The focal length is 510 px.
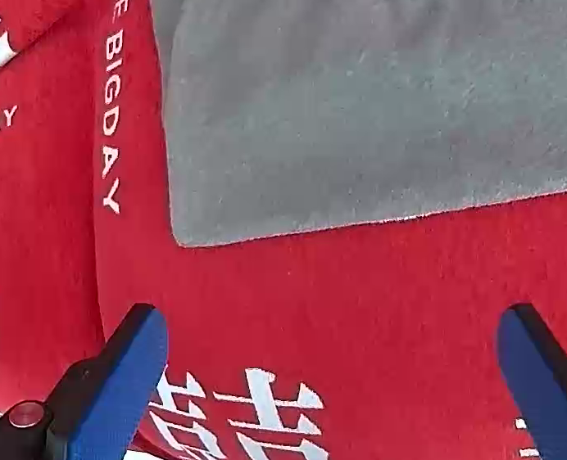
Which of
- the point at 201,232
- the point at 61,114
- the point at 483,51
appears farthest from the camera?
the point at 61,114

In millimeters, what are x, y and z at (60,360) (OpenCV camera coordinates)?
(-250, 150, 511)

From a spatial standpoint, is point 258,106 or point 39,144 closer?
point 258,106

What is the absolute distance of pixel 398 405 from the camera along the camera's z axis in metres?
0.31

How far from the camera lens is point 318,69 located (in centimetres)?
33.0

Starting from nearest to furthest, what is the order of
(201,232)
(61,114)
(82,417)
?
1. (82,417)
2. (201,232)
3. (61,114)

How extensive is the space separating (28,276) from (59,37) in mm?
283

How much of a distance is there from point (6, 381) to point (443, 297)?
21.44 inches

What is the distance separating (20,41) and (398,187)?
504mm

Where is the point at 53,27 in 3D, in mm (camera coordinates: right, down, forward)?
(-285, -235, 529)

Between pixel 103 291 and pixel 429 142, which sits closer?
pixel 429 142

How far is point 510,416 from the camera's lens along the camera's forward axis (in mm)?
277

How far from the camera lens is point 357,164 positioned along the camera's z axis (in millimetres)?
310

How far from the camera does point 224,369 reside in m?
0.38

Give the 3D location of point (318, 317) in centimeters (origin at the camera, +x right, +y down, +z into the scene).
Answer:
(2.3, 5.9, 33.5)

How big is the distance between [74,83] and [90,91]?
0.03 metres

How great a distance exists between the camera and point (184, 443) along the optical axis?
438 mm

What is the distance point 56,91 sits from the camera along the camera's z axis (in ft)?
1.72

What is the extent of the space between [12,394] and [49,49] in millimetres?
429

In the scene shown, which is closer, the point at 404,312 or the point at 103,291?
the point at 404,312

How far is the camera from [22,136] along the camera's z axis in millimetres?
548

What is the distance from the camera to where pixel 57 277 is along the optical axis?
20.45 inches

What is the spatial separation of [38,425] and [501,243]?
257 millimetres
